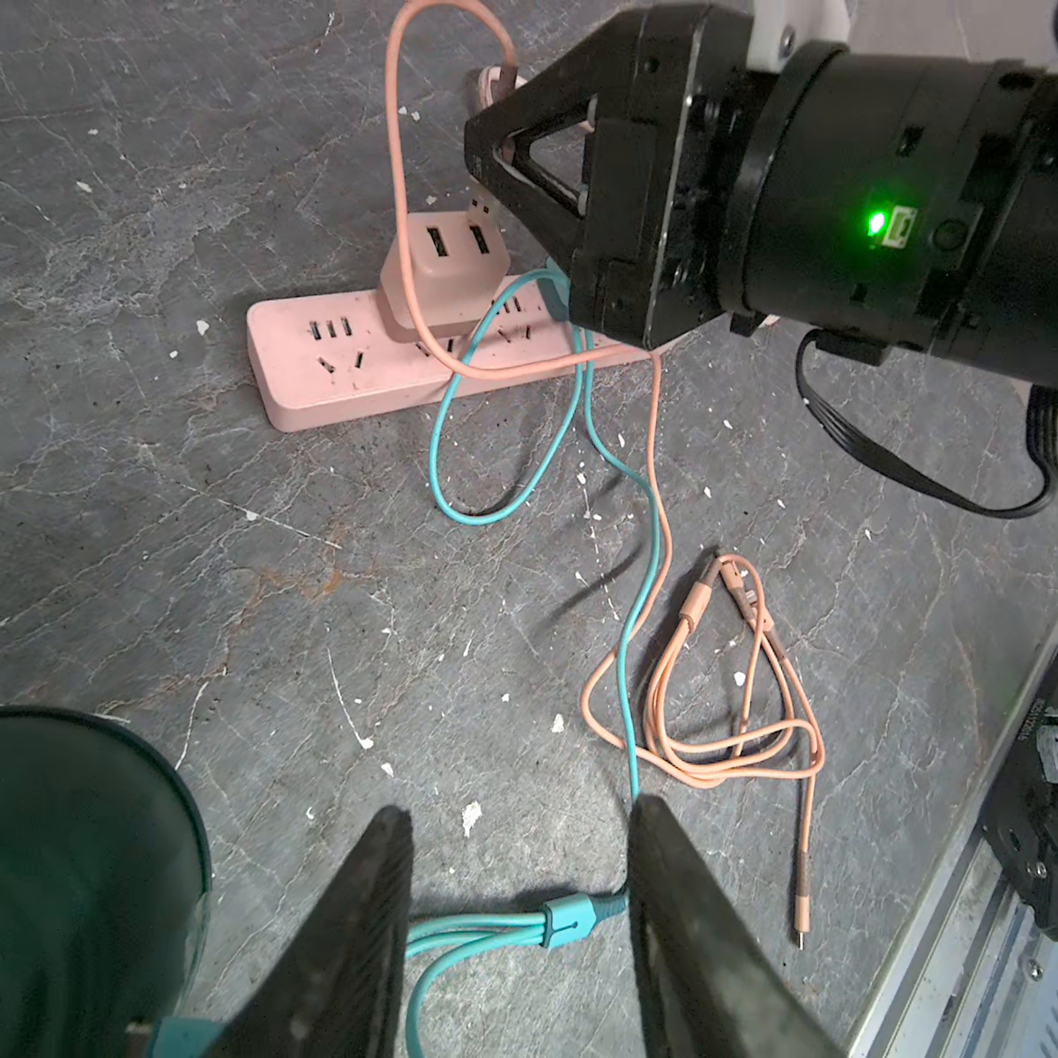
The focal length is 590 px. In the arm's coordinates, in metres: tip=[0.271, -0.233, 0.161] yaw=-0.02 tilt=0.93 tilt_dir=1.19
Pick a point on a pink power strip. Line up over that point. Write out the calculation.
Pink power strip: pixel (337, 372)
Spot straight below the gripper: (352, 796)
Offset right in the image ≈ -0.026 m
Offset up in the image ≈ 0.147 m
Image right, in the arm's axes = (cos(yaw), sin(yaw)) = (cos(-0.02), sin(-0.02)) = (1.000, -0.020)
Image up, in the arm's axes = (-sin(yaw), cos(yaw)) = (0.020, 1.000)
Move = offset right * image right + offset up * image up = -0.026 * (1.000, -0.020) + 0.147 * (0.020, 1.000) = (-0.023, 0.148) m
Target = tip + move = (0.271, -0.233) + (-0.023, 0.148) = (0.248, -0.085) m
Length of the move = sqrt((-0.023)^2 + 0.148^2) = 0.150 m
Lined up before moving (within 0.02 m)? 0.150 >= 0.02, so no
